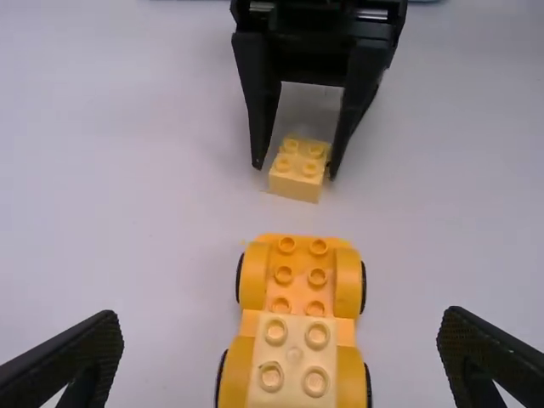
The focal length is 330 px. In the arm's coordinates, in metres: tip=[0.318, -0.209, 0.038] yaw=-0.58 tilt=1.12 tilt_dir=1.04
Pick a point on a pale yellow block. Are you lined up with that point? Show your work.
Pale yellow block: pixel (293, 365)
Where the gripper would land, going straight down: (290, 359)
Error right in the picture ~ 0.001 m
Error up in the picture ~ -0.002 m
Picture right, in the arm's axes = (cos(yaw), sin(yaw)) = (cos(-0.58), sin(-0.58)) = (0.836, -0.548)
Picture up, in the arm's axes = (-sin(yaw), cos(yaw)) = (0.548, 0.836)
Move = error right * picture right + error up * picture up = 0.001 * (0.836, -0.548) + (-0.002) * (0.548, 0.836) = (0.000, -0.002) m
New position = tip + move = (0.318, -0.209) + (0.000, -0.002) = (0.318, -0.211) m
Length of the move = sqrt(0.000**2 + (-0.002)**2) = 0.002 m
Lined up (within 0.02 m)? 0.002 < 0.02, so yes
